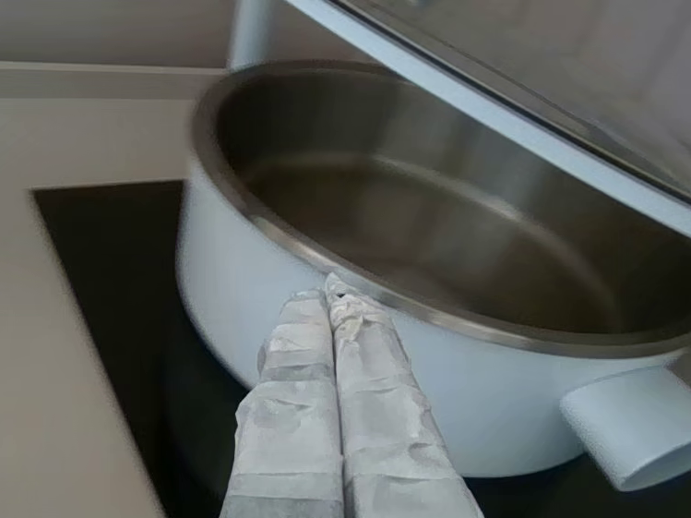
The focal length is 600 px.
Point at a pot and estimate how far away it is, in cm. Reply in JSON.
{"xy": [551, 294], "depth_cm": 44.9}
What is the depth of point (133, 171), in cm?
50.5
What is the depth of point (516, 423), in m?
0.289
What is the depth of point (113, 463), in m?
0.290
